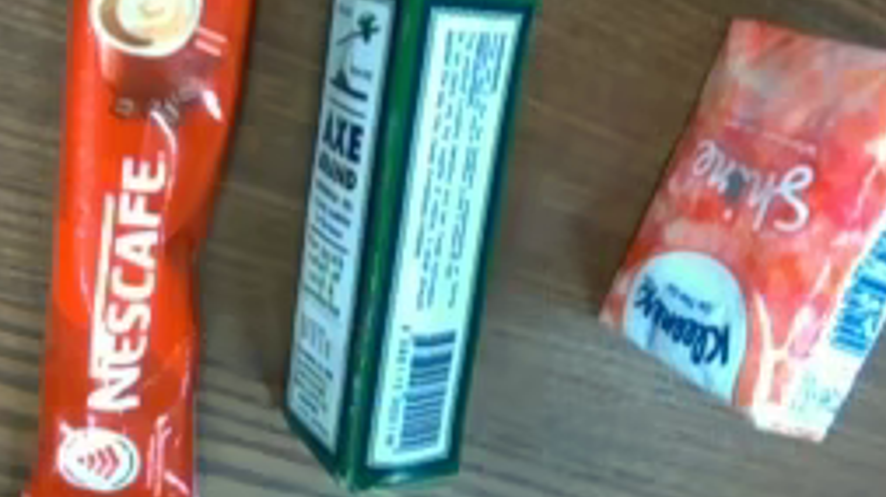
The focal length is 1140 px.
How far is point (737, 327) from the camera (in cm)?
22.1
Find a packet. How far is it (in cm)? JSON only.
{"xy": [835, 127], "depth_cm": 21.4}
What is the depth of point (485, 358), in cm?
25.4
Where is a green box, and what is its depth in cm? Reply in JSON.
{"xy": [439, 1], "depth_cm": 18.2}
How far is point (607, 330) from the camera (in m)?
0.26
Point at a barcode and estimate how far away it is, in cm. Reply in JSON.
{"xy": [432, 351], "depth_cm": 20.6}
